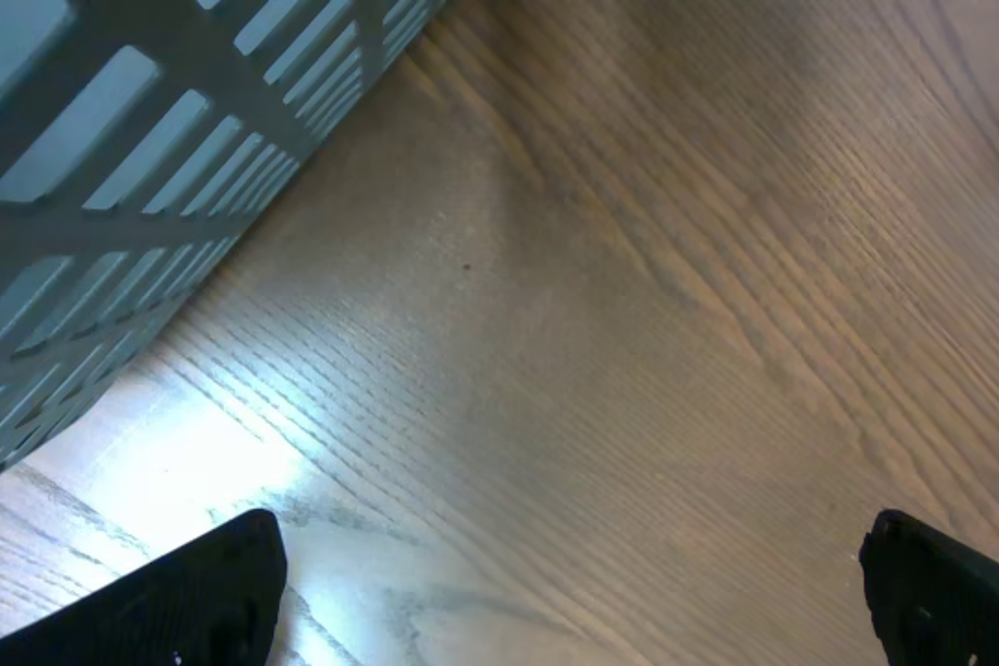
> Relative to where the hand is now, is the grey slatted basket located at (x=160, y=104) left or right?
Left.
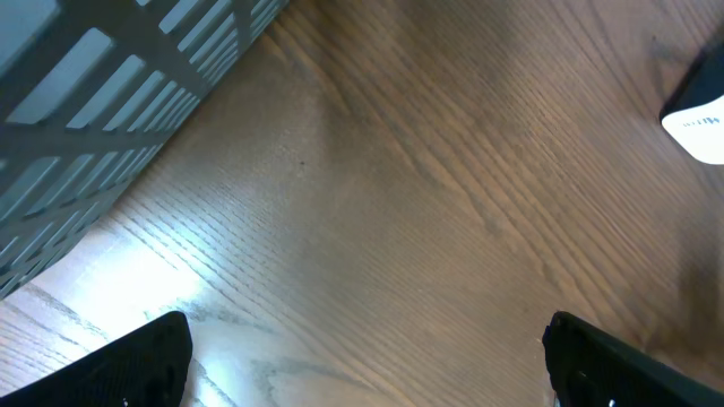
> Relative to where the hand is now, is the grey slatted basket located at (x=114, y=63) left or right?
Left.
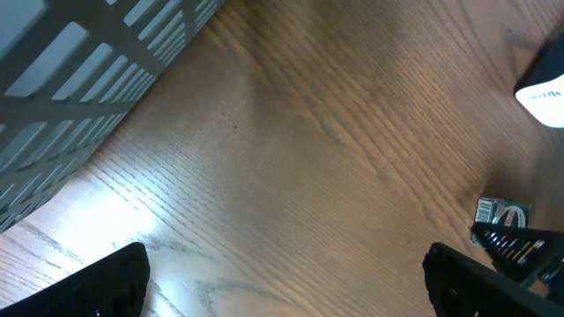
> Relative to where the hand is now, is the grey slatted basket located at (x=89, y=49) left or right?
Left.
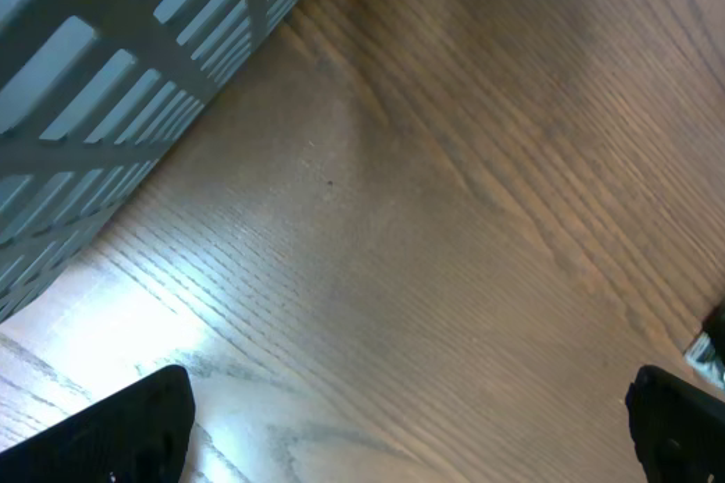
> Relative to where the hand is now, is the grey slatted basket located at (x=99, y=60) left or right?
Left.
